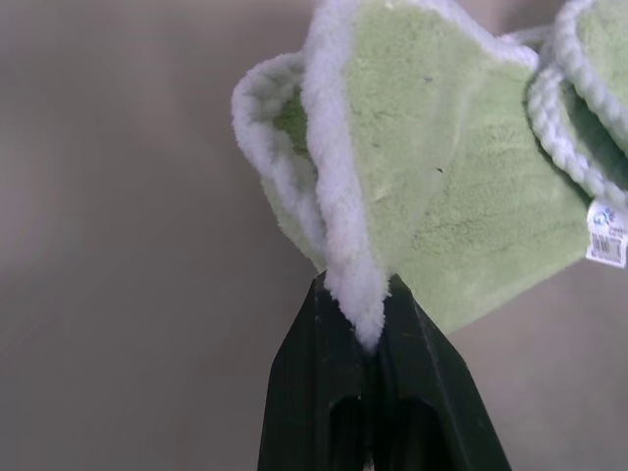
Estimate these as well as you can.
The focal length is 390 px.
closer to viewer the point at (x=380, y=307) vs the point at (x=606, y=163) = The point at (x=380, y=307)
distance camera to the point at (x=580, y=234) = 163 millimetres
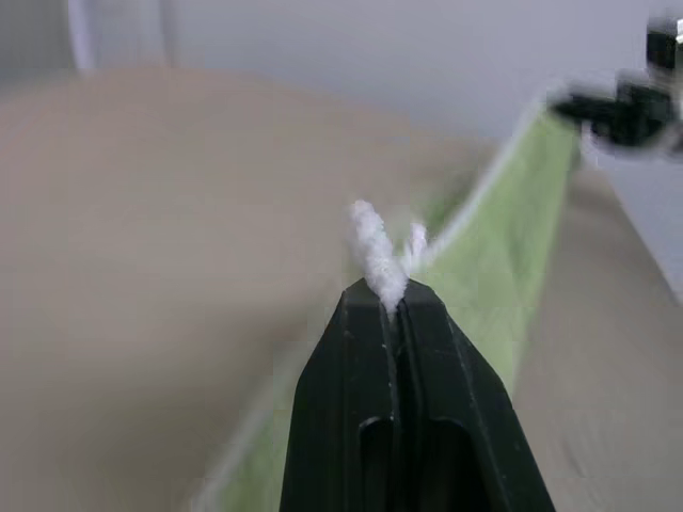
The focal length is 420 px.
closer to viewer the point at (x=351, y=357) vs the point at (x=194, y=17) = The point at (x=351, y=357)
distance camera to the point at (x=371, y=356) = 65 millimetres
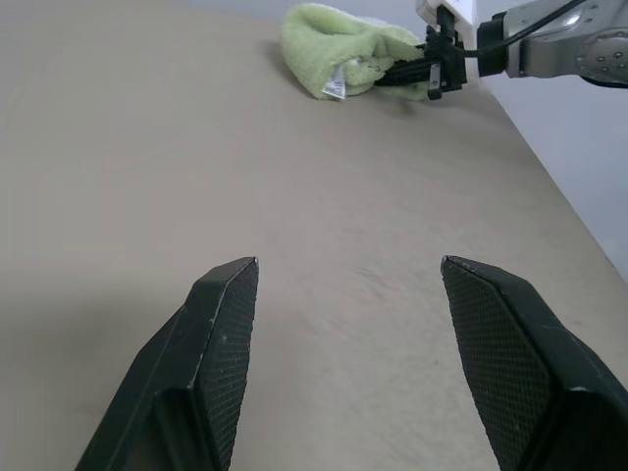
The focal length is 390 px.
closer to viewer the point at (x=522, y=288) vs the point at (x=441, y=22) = The point at (x=522, y=288)
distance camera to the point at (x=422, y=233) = 274 millimetres
